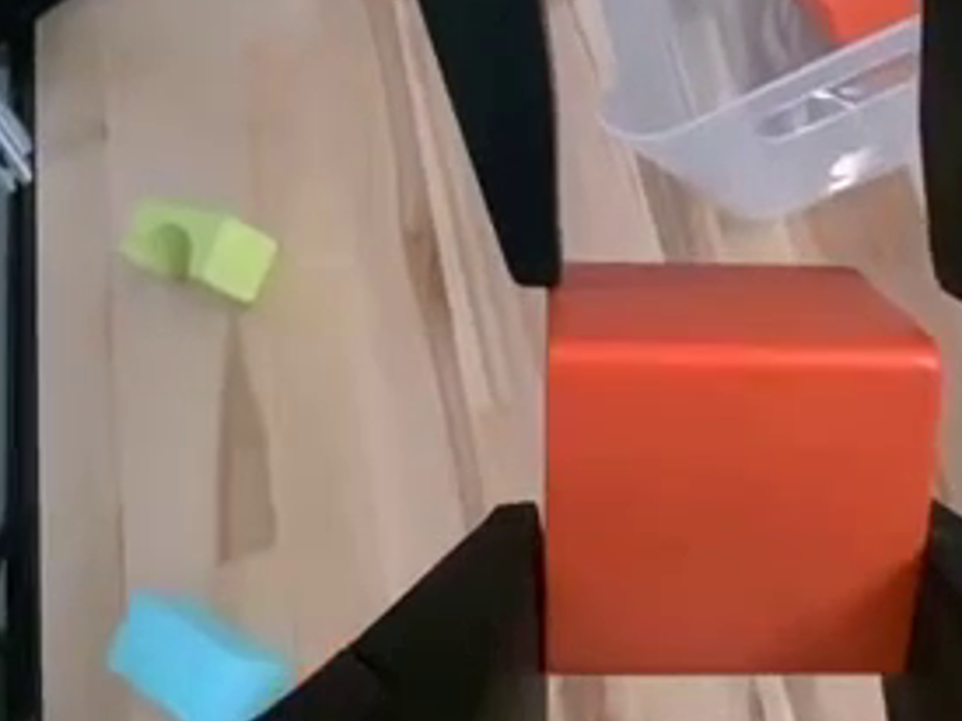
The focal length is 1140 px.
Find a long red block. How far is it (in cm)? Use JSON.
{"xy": [743, 379], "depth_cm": 8.5}
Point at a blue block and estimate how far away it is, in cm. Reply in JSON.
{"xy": [194, 663], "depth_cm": 40.7}
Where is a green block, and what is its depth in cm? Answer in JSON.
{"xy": [201, 246], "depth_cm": 47.1}
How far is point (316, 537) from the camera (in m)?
0.437
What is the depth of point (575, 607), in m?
0.091
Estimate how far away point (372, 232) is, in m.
0.471
